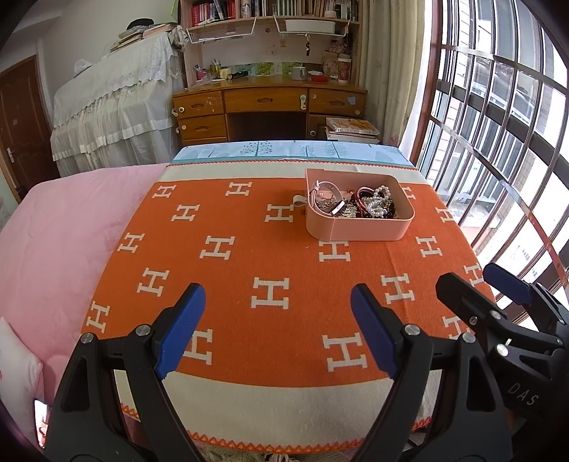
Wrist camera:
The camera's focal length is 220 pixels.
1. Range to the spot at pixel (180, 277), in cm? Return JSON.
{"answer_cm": 27.8}
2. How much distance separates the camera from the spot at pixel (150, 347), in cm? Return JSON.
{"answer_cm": 6.5}
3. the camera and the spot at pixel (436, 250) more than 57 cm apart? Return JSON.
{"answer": false}
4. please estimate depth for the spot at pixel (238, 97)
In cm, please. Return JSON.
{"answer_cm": 110.9}
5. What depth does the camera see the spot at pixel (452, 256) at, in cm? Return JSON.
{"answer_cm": 28.4}
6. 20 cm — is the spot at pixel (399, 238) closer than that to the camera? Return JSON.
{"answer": false}
